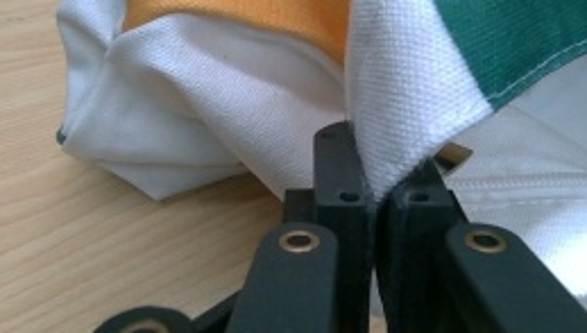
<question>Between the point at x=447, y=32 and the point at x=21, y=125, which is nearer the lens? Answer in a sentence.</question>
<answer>The point at x=447, y=32 is in front.</answer>
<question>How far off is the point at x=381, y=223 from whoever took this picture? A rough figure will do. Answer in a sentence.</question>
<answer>It's about 89mm away.</answer>
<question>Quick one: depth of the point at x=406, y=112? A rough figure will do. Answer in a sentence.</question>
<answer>I'd say 87mm.</answer>
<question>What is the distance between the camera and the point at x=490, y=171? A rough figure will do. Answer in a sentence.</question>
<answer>It's 113mm away.</answer>
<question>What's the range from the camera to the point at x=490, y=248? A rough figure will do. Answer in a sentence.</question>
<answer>That's 70mm.</answer>
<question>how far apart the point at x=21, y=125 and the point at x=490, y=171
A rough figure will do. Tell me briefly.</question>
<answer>Somewhere around 216mm.</answer>
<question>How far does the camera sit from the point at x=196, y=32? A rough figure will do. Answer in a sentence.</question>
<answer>The point at x=196, y=32 sits about 130mm away.</answer>
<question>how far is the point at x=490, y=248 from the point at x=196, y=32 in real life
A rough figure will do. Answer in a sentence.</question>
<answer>The distance is about 93mm.</answer>
